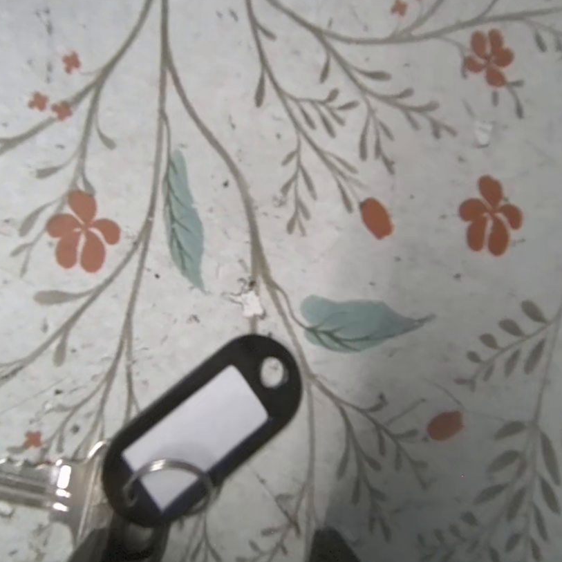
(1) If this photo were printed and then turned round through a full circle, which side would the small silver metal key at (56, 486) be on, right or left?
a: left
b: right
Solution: a
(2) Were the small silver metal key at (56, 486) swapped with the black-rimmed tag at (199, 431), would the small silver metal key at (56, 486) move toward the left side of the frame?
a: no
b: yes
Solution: a
